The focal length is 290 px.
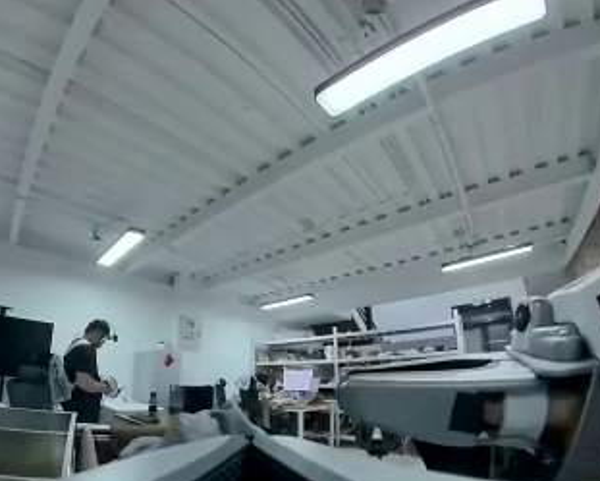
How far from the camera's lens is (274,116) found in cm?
220.1

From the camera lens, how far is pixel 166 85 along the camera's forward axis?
1.827 m

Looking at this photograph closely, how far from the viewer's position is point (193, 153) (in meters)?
2.384

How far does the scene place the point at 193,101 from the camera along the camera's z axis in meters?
1.978

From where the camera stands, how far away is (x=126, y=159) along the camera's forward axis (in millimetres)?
2286

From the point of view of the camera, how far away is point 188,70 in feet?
5.787
